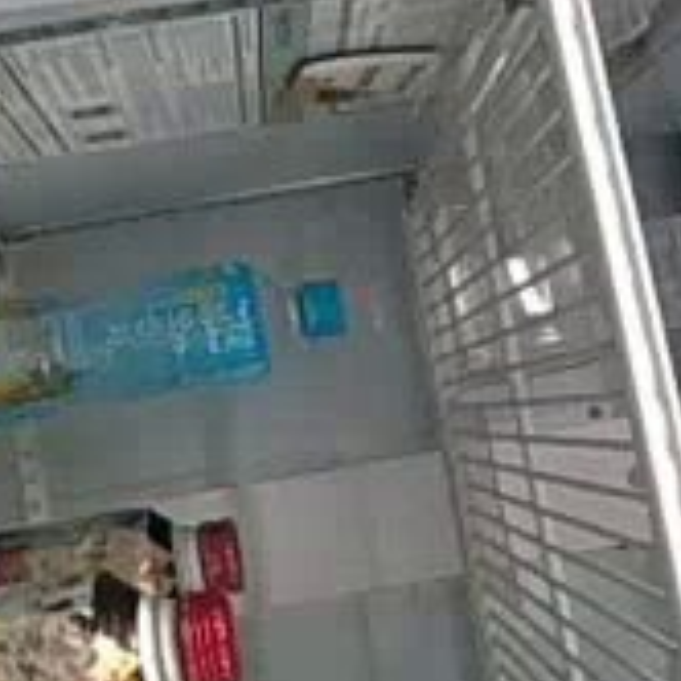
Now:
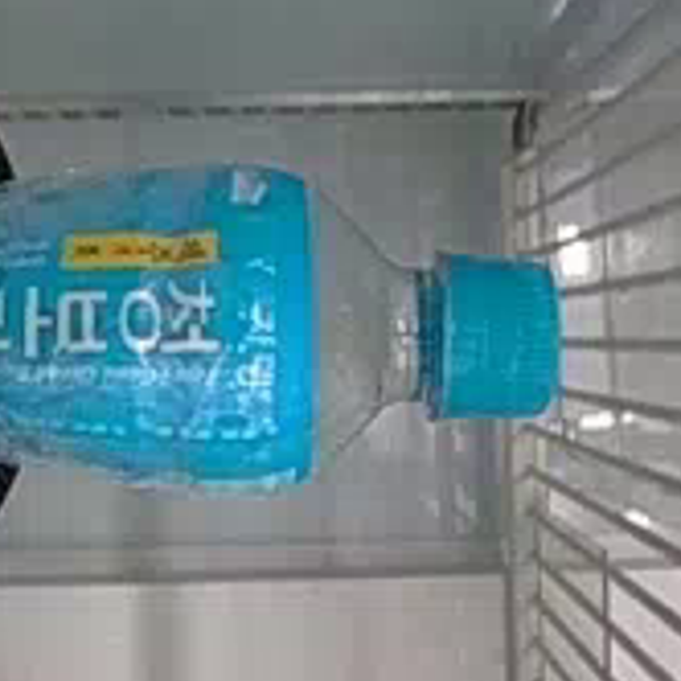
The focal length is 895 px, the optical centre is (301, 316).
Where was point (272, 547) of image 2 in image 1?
[302, 458]
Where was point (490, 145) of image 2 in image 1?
[394, 199]
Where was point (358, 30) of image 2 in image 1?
[310, 149]
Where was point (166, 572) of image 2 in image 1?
[239, 482]
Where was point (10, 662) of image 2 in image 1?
hidden
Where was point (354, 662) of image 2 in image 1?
[361, 515]
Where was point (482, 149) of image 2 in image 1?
[390, 202]
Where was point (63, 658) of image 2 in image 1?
hidden
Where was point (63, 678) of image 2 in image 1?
hidden
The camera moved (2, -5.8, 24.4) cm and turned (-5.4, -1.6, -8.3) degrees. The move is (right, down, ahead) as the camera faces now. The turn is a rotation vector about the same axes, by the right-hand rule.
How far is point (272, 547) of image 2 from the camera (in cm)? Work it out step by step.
Same point in image 1: (302, 458)
Lens distortion: small
Corrected for the turn = (302, 458) rotated by (5.4, 1.6, 8.3) degrees = (313, 373)
Parallax in y = 373 - 547 = -174 px
Pixels from centre = 373 - 316 = 57 px
Depth = (focal length * move down - pixels from centre * move ahead) / parallax = (895 * (-5.8) - 57 * 24.4) / (-174) = (-5191 - 1390.8) / (-174) = -6581.8 / (-174) = 37.8 cm
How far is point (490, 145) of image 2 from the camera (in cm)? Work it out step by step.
Same point in image 1: (394, 199)
Lens distortion: small
Corrected for the turn = (394, 199) rotated by (5.4, 1.6, 8.3) degrees = (443, 128)
Parallax in x = 443 - 490 = -47 px
Pixels from centre = 443 - 301 = 142 px
Depth = (focal length * move right - pixels from centre * move ahead) / parallax = (895 * 2 - 142 * 24.4) / (-47) = (1790 - 3464.8) / (-47) = -1674.8 / (-47) = 35.6 cm
